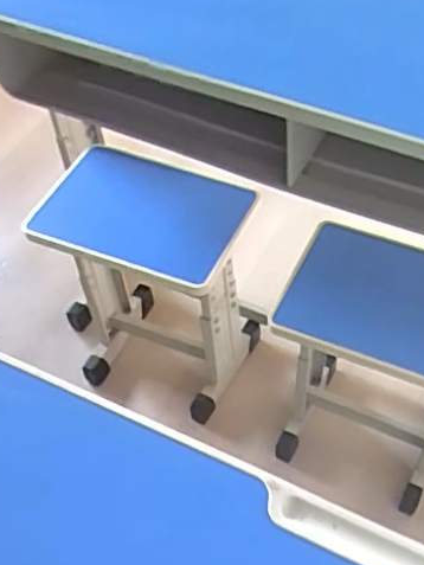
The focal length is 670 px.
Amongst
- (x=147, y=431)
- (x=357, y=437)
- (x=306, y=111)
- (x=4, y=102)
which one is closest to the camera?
(x=147, y=431)

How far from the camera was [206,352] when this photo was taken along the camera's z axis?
1373 millimetres

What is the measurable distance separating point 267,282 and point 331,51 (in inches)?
35.21

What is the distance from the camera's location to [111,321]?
1.455m

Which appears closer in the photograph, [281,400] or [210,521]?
[210,521]

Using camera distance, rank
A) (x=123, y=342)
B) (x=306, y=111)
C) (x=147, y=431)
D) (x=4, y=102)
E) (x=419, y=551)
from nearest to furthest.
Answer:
(x=419, y=551)
(x=147, y=431)
(x=306, y=111)
(x=123, y=342)
(x=4, y=102)

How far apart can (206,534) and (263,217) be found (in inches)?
51.80

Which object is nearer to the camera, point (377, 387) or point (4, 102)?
point (377, 387)

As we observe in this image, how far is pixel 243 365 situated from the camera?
1460 mm

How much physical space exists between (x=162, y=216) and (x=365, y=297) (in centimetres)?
41.3

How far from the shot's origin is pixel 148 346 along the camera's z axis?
56.90 inches

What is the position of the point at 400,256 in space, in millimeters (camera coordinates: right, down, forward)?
(301, -41, 1062)

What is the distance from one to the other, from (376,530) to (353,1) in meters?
0.756

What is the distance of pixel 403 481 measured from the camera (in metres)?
1.217

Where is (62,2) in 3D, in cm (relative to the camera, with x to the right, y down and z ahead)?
(-20.2, -37.8, 99.3)

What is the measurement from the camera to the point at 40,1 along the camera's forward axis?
1.032 metres

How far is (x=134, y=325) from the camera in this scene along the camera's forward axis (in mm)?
1470

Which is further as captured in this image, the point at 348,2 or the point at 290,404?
the point at 290,404

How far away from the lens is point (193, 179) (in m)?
1.221

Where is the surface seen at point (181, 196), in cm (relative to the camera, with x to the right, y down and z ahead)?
(-5.3, -15.4, 125.9)

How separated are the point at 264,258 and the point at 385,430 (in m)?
0.711

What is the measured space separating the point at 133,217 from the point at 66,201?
0.413 ft

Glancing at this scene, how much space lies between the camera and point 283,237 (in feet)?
5.817
